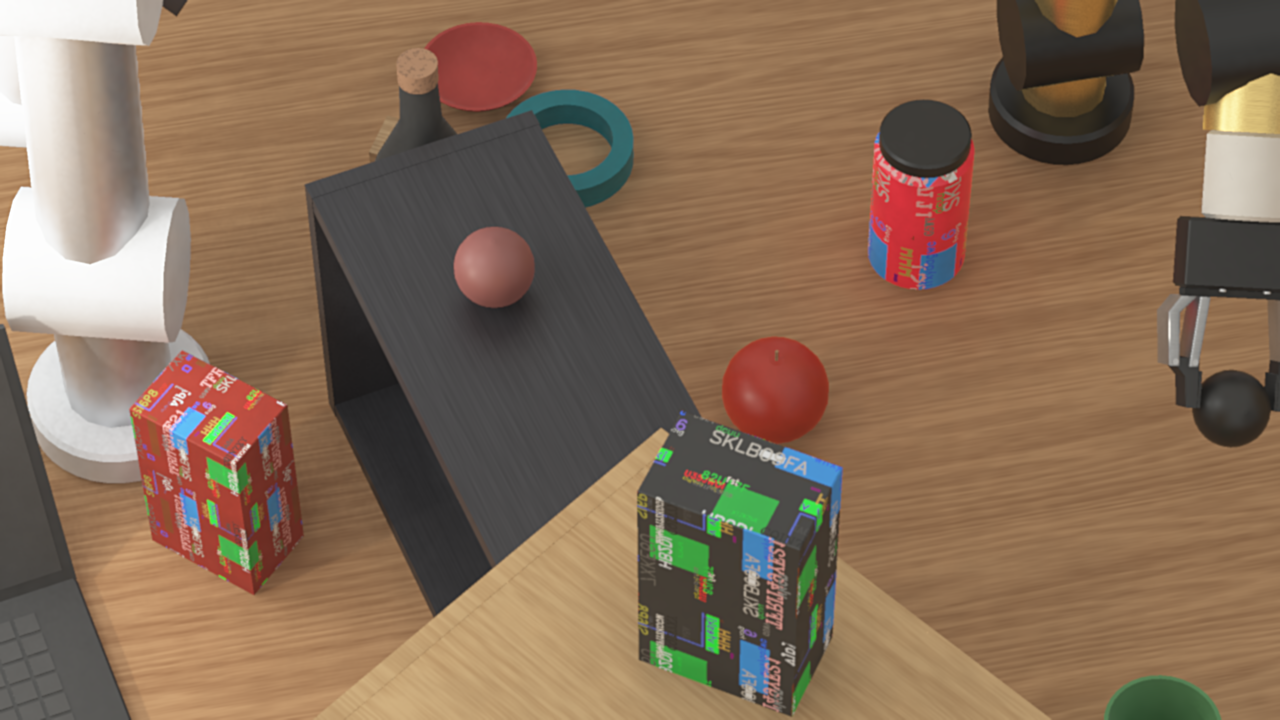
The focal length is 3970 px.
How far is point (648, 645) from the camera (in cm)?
230.9
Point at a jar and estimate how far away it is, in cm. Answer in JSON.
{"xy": [920, 194], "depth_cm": 305.2}
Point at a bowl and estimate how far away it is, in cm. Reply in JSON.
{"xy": [482, 66], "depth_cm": 329.4}
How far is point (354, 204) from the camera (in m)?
2.87
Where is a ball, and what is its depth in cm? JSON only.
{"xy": [494, 267], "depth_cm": 276.4}
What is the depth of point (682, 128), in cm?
325.6
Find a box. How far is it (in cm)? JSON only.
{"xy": [737, 562], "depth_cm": 220.4}
